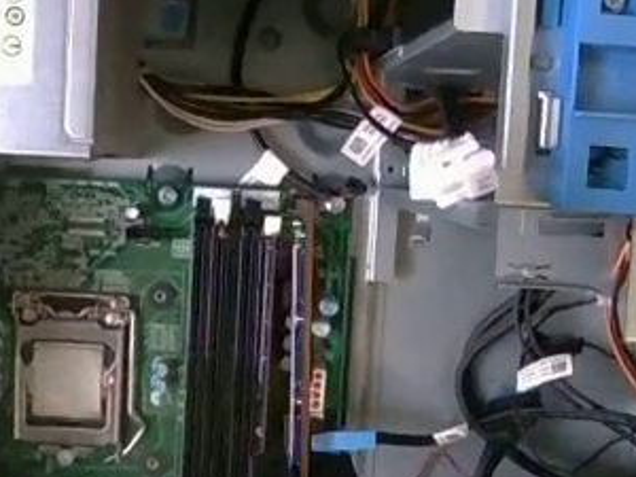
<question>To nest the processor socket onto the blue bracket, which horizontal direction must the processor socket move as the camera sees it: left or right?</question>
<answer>right</answer>
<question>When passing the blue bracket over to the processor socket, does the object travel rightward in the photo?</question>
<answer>no</answer>
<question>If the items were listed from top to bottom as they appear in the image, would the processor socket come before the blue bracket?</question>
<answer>no</answer>
